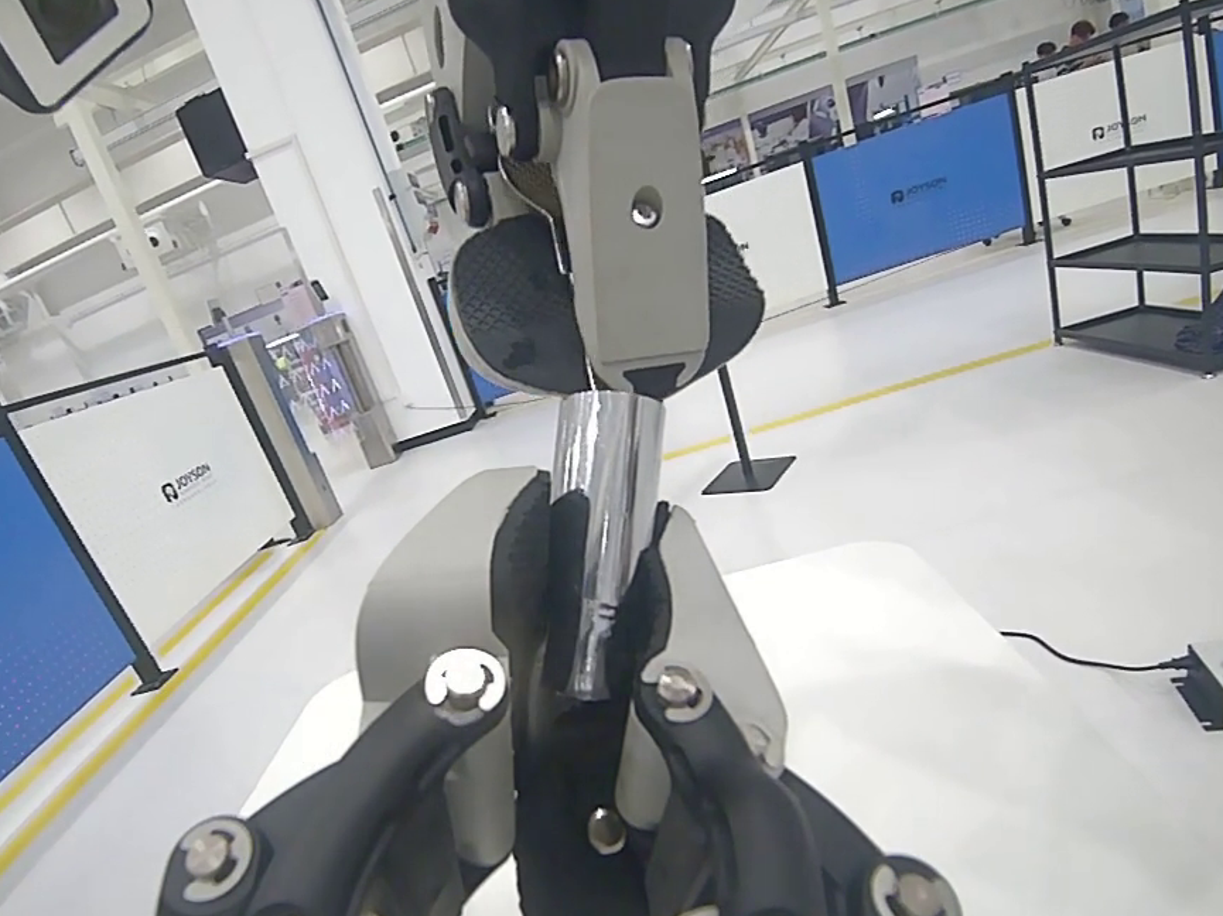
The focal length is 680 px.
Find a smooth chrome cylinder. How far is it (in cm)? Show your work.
Position in the image: (608, 437)
Endpoints: (584, 698), (613, 391)
Apparent size = √((613 − 584)² + (698 − 391)²) = 308 px
Physical size ≈ 5.0 cm
Distance from the camera = focal length × physical size ÷ apparent size = 680 × 5.0 ÷ 308 = 11.0 cm
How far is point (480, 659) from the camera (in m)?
0.085
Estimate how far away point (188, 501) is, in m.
3.131
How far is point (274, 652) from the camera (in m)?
2.562
